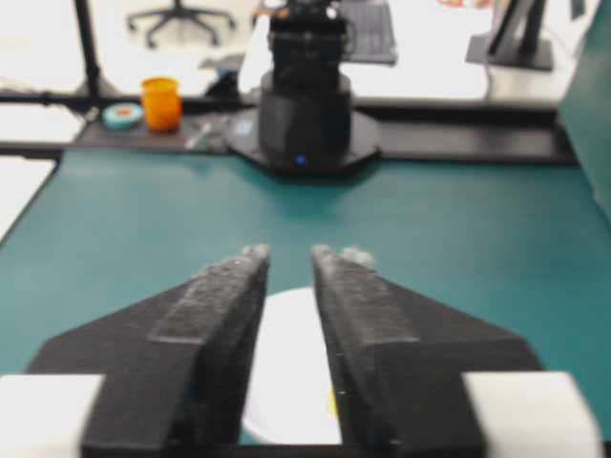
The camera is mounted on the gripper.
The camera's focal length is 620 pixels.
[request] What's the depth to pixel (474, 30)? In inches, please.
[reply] 60.7 in.
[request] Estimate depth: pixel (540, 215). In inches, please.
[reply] 29.6 in.
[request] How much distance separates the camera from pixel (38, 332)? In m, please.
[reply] 0.544 m.
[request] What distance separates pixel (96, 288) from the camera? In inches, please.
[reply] 23.6 in.
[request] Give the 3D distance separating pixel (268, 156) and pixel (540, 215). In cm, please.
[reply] 35.4 cm.
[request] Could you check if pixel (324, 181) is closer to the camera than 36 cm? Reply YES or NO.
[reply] NO.
